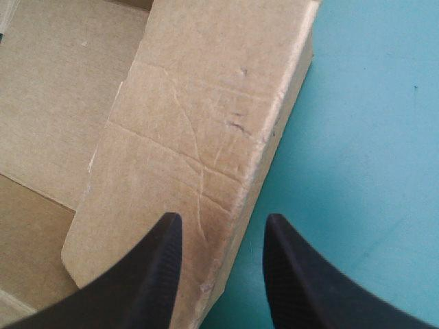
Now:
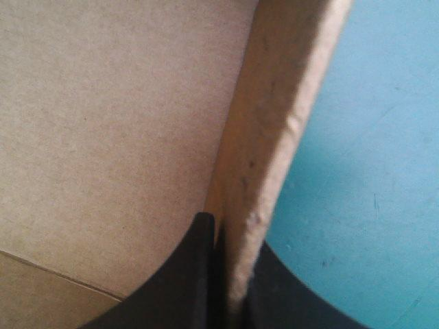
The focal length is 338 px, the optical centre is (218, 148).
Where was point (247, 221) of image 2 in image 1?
moved
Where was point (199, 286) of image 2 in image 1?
on the gripper
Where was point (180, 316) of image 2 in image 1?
on the gripper
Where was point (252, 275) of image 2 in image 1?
on the gripper
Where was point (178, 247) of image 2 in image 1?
on the gripper
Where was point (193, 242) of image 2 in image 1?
on the gripper
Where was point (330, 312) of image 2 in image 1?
on the gripper
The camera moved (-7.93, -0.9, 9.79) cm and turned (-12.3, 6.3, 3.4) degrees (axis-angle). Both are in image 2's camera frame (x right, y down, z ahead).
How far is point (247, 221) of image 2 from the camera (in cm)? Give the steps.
Same point in image 1: it moved, so can't triangulate
Depth: about 8.0 cm
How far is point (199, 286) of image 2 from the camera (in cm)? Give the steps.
Same point in image 1: it moves with the camera, so can't triangulate
Depth: about 7.5 cm
